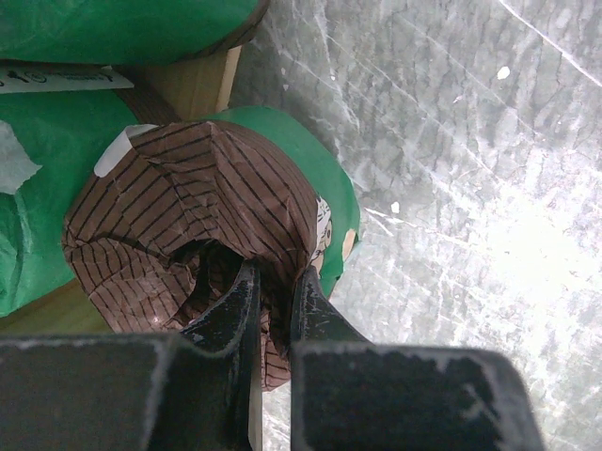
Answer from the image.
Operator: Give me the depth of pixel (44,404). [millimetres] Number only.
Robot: 34
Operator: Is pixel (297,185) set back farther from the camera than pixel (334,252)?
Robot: no
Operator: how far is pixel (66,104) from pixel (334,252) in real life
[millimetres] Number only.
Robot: 130
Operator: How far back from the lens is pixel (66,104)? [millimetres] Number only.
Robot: 150
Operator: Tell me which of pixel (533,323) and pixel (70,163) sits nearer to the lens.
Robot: pixel (70,163)
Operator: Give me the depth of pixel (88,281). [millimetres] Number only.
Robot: 155
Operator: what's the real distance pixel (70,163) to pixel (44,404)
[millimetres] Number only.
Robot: 132
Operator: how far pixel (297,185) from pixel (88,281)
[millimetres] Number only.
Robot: 98
